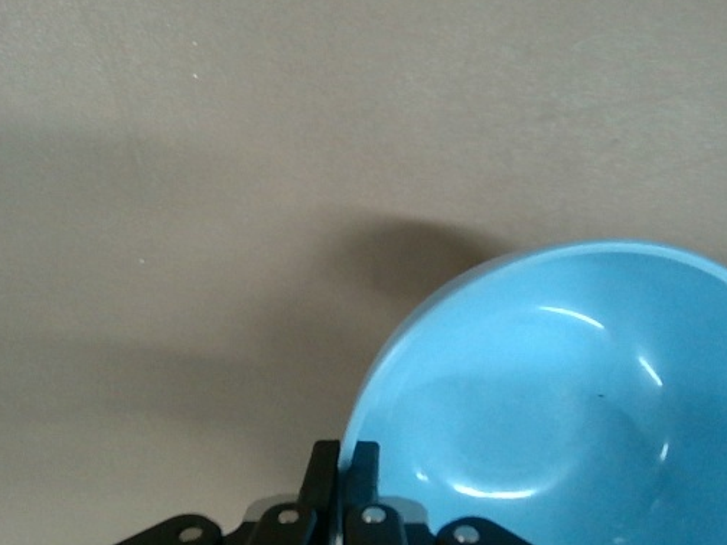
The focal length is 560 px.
Does point (82,222) fall at a range of less than 0.1 m from the camera? Write 1 for yes and 0 for no.
0
Does point (684,185) fall at a range of less than 0.3 m from the camera? Write 1 for yes and 0 for no.
1
Does point (326,365) fall at a range of less than 0.09 m from the camera? Write 1 for yes and 0 for no.
0
Does point (338,521) fall at a range of less than 0.17 m from the camera? Write 1 for yes and 0 for no.
1
Does point (577,127) fall at a range of less than 0.5 m from the camera? Write 1 for yes and 0 for no.
1
Does point (204,100) fall at a range of less than 0.35 m from the camera? Write 1 for yes and 0 for no.
1
